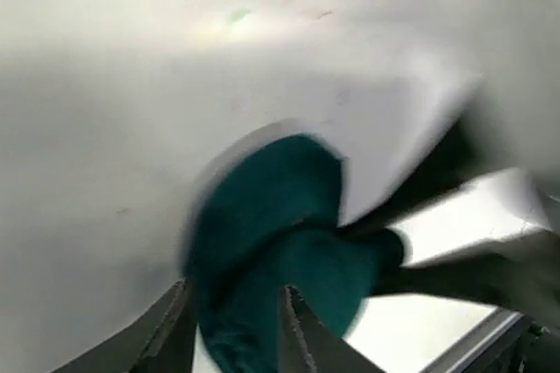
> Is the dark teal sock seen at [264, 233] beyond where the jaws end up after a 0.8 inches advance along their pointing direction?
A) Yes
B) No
A)
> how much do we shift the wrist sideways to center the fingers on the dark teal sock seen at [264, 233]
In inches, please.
right by 0.3 inches
